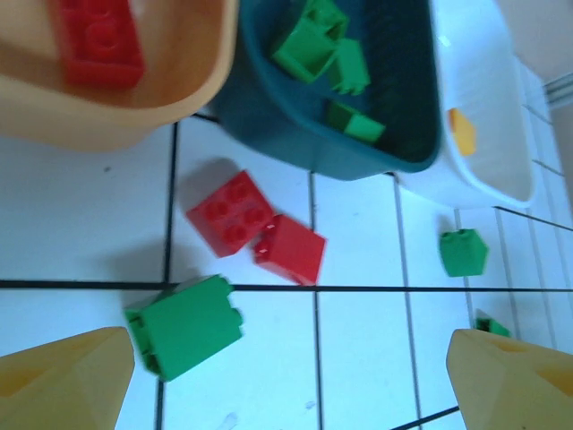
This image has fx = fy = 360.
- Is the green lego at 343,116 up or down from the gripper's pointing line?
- To aim directly at the green lego at 343,116, the end effector must shift, in its own frame, up.
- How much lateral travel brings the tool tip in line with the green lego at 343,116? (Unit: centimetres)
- The lateral offset of the green lego at 343,116 from the gripper fingertips is 3.9 cm right.
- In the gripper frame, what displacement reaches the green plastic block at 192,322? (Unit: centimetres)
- In the end effector's own frame, reaching the green plastic block at 192,322 takes a move of 4.2 cm left, 3.6 cm down and 4.7 cm forward.
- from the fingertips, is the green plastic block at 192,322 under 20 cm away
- Yes.
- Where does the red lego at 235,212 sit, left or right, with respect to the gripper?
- In the photo, the red lego at 235,212 is found to the left of the gripper.
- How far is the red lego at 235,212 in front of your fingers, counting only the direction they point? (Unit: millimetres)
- Looking down the gripper's axis, the fingertips are behind the red lego at 235,212 by 103 mm.
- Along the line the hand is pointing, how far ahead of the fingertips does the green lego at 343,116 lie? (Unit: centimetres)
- In the pointing direction, the distance still to close between the jaws and the green lego at 343,116 is 19.1 cm.
